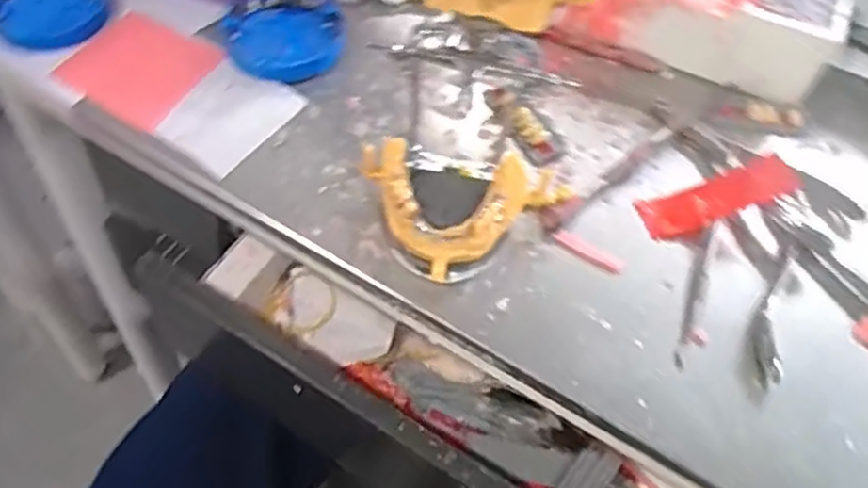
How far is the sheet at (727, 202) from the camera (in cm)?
39.3
